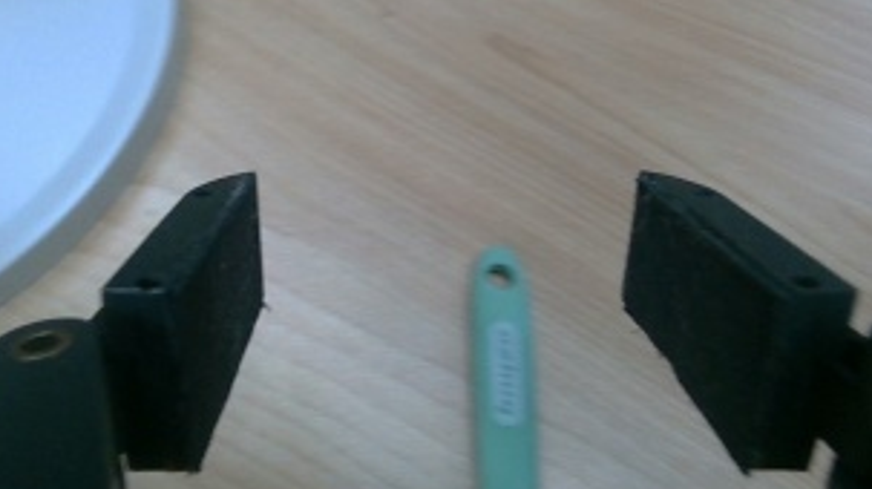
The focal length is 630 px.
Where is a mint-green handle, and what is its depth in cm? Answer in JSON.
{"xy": [502, 332], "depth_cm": 15.7}
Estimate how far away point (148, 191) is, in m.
0.178
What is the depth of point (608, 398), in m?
0.155
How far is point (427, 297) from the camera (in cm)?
16.6
